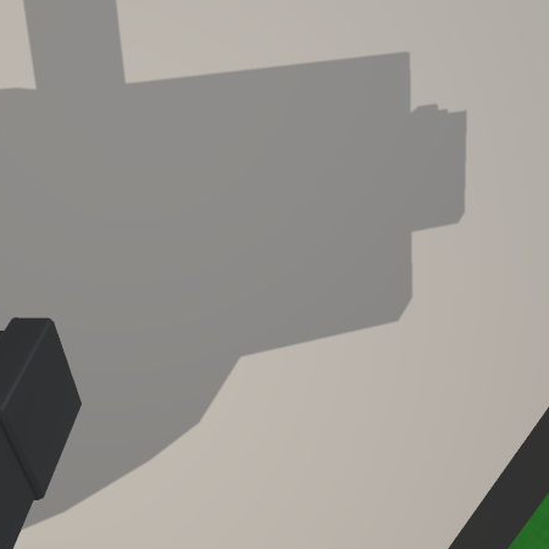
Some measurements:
Distance the end effector must still advance to draw even with pixel (255,137), in centimeters? Digits only. -> 8.6
Ignoring left-right and up-down, how far ahead of the fingers along the gripper's axis is pixel (109,422), in centimeters? Digits only. -> 3.7
Is the target, pixel (109,422), left or right of where the fingers are? -> left
What's the sideways correction so the jaws line up with pixel (255,137), in centimeters? Digits only. Count right as positive. -> -2.0
